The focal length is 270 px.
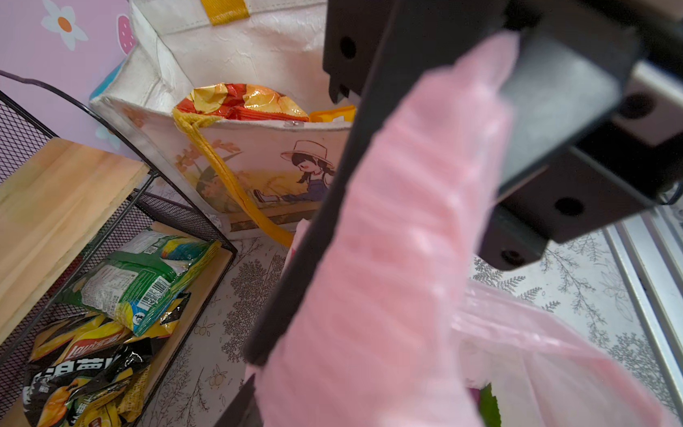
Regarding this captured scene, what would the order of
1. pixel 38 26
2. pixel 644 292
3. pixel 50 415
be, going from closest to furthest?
pixel 50 415 < pixel 644 292 < pixel 38 26

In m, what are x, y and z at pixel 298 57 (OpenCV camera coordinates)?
(-0.049, -0.163, 0.316)

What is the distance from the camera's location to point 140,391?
0.26m

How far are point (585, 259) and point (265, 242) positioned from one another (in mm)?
389

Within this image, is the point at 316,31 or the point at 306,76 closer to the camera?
the point at 316,31

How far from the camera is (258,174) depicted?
278mm

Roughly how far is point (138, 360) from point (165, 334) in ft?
0.10

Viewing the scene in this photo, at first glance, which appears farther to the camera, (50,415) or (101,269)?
(101,269)

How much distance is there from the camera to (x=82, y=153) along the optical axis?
26.7 cm

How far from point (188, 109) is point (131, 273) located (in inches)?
7.35

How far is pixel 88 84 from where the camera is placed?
18.30 inches

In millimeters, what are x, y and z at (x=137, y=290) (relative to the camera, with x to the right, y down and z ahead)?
(-220, 78, 281)

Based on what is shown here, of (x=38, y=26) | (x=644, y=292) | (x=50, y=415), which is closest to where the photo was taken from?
(x=50, y=415)

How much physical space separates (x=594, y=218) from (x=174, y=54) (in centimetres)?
36.4

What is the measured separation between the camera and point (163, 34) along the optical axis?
28.2 centimetres

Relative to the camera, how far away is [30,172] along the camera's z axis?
0.866 ft

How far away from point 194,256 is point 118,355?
0.12m

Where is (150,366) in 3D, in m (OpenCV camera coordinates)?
(-0.213, 0.160, 0.288)

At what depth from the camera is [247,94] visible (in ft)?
0.93

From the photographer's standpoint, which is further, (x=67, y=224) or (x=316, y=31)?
(x=316, y=31)

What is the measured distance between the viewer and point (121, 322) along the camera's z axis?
27.1cm

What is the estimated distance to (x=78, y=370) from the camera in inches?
9.36

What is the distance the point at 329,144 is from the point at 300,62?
0.428 ft
